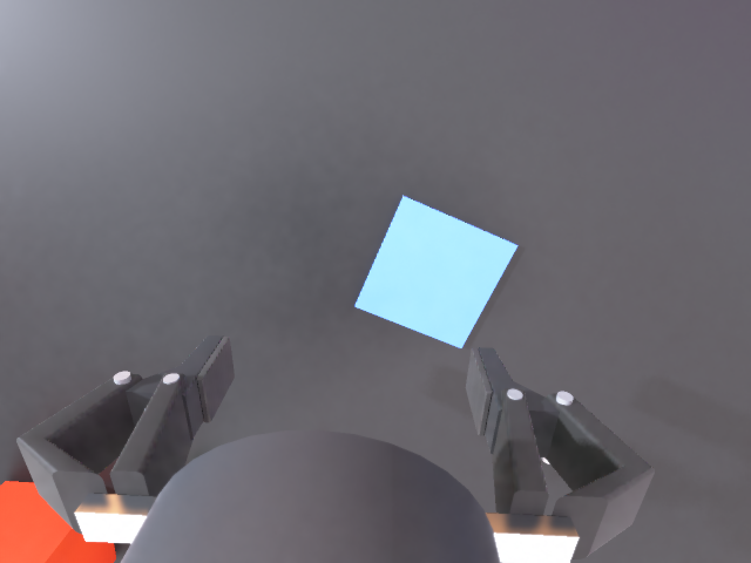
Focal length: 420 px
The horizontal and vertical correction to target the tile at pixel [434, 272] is 0.036 metres to the right and 0.016 metres up.
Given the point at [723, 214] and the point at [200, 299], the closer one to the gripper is the point at [200, 299].
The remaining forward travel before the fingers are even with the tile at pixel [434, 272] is 0.049 metres.
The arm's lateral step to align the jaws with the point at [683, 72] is 0.133 metres to the right.
